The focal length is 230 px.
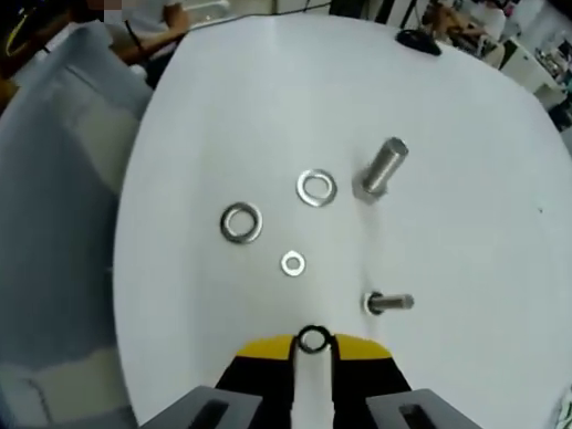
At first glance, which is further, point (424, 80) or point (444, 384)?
point (424, 80)

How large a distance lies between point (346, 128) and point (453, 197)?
13.8 cm

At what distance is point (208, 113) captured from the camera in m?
0.239

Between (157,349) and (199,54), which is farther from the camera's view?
(199,54)

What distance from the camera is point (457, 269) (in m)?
0.179

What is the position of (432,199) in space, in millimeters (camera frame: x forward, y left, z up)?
(205, -147, 18)

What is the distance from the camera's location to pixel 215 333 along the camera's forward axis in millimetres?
159

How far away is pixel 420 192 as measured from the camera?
0.207 meters

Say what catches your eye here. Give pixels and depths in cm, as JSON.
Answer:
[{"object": "large bolt", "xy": [383, 170], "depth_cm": 16.5}, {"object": "small washer", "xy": [314, 342], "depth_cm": 15.8}, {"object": "small bolt", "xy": [390, 302], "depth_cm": 12.5}]

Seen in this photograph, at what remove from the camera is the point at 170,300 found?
0.167m

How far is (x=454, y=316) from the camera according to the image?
0.162m

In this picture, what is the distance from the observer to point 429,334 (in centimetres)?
15.7

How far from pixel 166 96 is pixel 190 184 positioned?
0.155 metres

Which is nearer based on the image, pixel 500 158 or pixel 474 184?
pixel 474 184

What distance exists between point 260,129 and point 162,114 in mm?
133

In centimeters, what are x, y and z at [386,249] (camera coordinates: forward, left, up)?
(18.6, -8.6, -2.9)

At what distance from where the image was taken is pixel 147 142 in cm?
22.6

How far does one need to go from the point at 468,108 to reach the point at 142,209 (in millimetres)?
477
